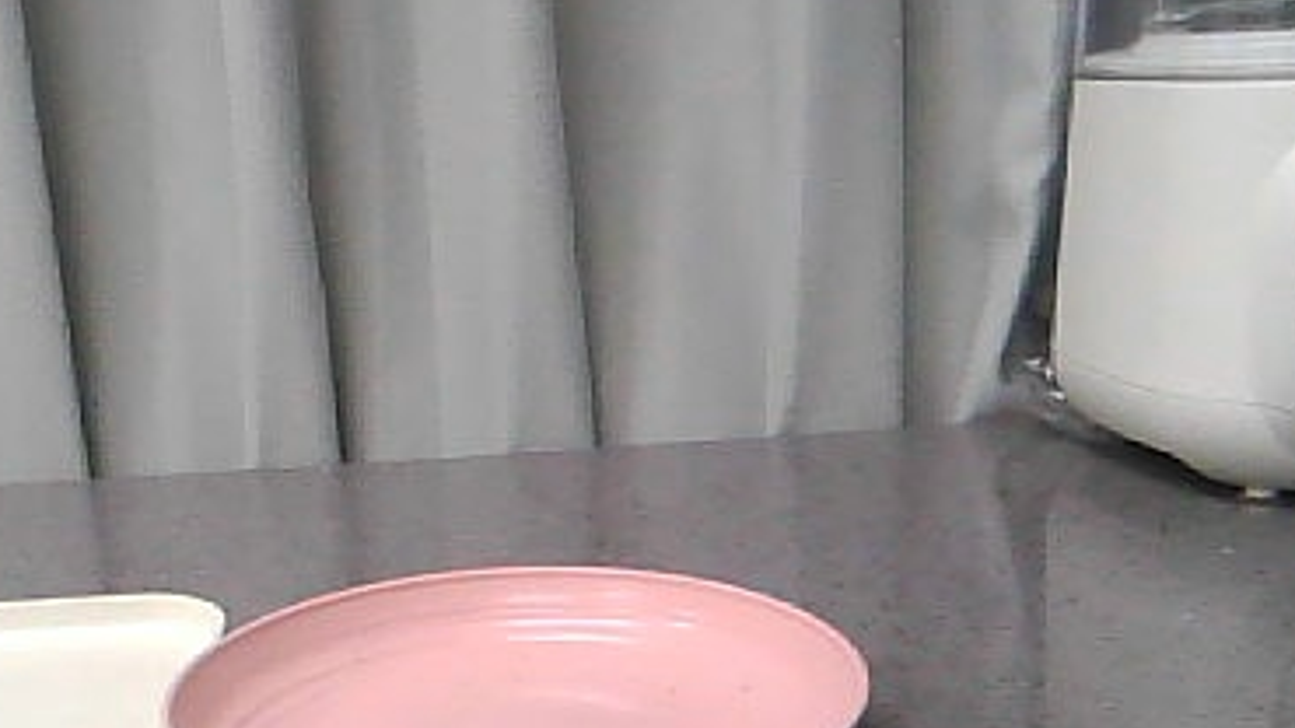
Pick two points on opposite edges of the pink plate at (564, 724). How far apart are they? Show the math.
True span: about 18.5 cm
Edges: (169, 724), (852, 724)
Span in pixels = 852 - 169 = 683 px
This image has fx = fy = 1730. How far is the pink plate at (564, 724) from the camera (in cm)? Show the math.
Depth = focal length * true span / span in pixels = 1730 * 18.5 / 683 = 46.9 cm
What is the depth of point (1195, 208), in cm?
67.4
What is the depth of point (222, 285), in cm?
85.2
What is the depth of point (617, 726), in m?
0.50
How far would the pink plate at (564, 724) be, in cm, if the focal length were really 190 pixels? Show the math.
Depth = focal length * true span / span in pixels = 190 * 18.5 / 683 = 5.1 cm
